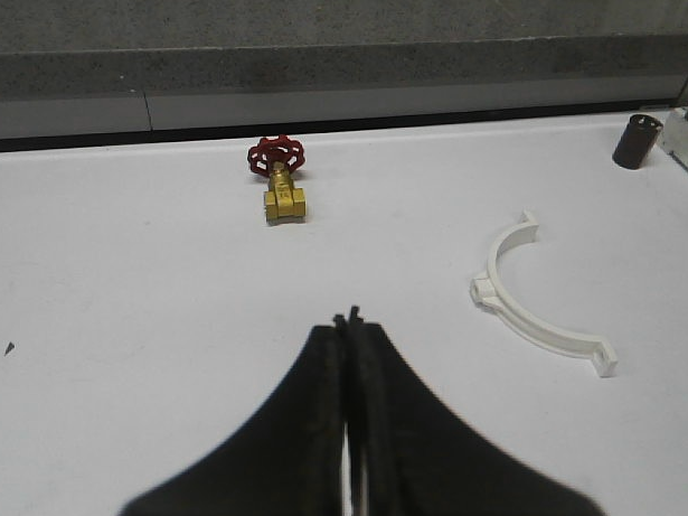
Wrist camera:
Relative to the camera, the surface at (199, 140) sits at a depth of 55.4 cm.
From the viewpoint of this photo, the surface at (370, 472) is 7.6 cm away.
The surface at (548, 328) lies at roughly 38.5 cm from the camera.
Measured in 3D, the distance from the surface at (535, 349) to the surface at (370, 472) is 34.5 cm.
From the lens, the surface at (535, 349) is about 39.3 cm away.
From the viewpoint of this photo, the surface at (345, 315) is 40.7 cm away.
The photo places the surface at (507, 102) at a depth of 59.2 cm.
